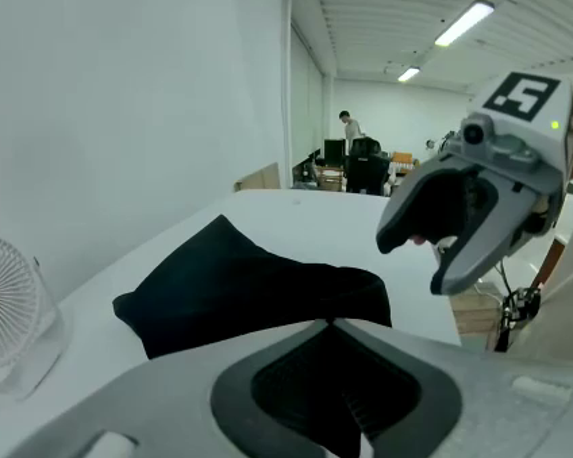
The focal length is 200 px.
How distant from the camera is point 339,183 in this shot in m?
2.609

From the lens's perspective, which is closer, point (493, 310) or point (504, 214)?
point (504, 214)

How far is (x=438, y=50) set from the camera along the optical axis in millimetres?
2013

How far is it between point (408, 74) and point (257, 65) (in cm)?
422.3

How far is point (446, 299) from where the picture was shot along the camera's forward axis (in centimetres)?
21.7

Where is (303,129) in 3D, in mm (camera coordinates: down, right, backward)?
(-1540, 216, -2947)

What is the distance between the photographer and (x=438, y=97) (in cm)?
339.2

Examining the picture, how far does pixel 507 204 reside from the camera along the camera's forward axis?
0.081 m

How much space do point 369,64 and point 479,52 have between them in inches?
88.16

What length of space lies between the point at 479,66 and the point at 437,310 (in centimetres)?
484.3

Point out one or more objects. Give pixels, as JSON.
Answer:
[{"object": "bag", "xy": [242, 291]}]

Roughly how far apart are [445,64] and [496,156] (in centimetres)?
476.2

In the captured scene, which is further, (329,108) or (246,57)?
(329,108)

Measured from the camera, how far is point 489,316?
36.78 inches

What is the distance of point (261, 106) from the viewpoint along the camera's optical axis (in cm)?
119.4

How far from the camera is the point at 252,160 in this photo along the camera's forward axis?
117.6 centimetres

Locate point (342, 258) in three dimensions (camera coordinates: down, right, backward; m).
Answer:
(0.051, 0.093, -0.333)

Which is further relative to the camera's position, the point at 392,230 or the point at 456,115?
the point at 456,115
